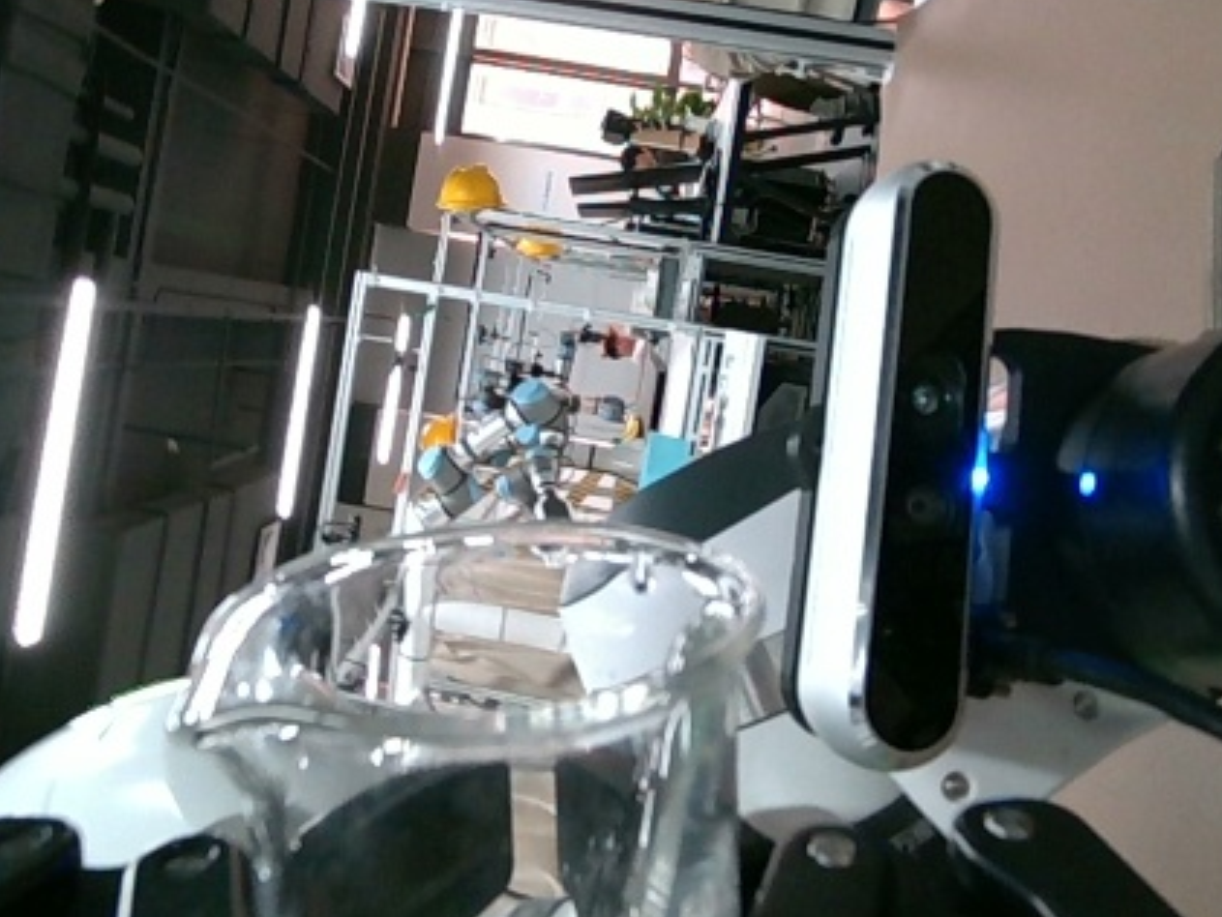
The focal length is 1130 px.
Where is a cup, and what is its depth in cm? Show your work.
Position in the image: (465, 721)
Opposite edges: (230, 774), (732, 774)
Apparent size = 732 - 230 = 502 px
Real size ~ 4.7 cm
Distance = focal length * real size / apparent size = 1130 * 4.7 / 502 = 10.6 cm
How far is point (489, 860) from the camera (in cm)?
10.0
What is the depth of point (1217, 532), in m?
0.15
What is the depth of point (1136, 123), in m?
0.62
